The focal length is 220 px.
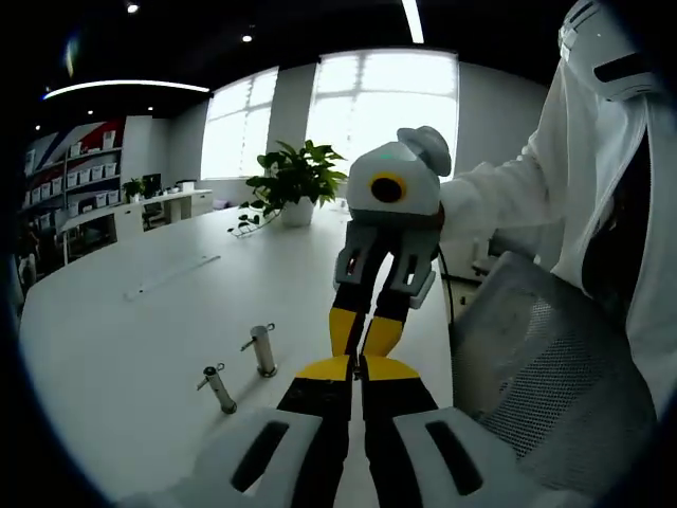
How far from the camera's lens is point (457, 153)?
201.8 centimetres

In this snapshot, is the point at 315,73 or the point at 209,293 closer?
the point at 209,293

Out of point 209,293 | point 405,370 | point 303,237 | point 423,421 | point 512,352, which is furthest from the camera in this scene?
point 303,237

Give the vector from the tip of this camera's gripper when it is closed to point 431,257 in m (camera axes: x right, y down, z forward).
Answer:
(0.060, -0.060, 0.058)

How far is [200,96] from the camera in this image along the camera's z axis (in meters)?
2.821

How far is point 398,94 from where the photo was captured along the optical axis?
2007mm

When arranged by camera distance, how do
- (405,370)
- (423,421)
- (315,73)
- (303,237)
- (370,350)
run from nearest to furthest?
(423,421)
(405,370)
(370,350)
(303,237)
(315,73)

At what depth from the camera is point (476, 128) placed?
6.043 feet

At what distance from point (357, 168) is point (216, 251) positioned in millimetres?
576

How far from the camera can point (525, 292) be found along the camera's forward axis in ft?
0.780

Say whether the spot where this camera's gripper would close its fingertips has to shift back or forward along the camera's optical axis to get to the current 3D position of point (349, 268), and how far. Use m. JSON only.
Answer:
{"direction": "forward", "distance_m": 0.067}

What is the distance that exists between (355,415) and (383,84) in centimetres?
287.0

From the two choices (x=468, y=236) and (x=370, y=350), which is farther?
(x=468, y=236)

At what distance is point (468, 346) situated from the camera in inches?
11.61

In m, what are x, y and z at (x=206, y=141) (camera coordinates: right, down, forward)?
(-2.743, -2.228, 3.127)

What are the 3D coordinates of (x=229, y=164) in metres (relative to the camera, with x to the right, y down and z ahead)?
(-2.066, -1.591, 3.099)

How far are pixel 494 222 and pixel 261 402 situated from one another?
1.139ft

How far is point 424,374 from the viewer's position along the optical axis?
253 mm

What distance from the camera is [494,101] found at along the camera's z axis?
163.0 centimetres

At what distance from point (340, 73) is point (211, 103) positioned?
108.60 inches

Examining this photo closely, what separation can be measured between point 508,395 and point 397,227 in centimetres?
24.1

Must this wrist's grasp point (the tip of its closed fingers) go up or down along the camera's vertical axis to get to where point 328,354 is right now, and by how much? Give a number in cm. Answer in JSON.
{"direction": "down", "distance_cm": 6.7}

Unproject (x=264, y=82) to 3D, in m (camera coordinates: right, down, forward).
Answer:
(-1.349, -2.736, 2.449)

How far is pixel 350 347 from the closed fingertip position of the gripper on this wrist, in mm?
31

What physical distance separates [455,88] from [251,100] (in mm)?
2952

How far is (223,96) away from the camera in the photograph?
275.4 centimetres

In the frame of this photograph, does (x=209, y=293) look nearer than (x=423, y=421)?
No
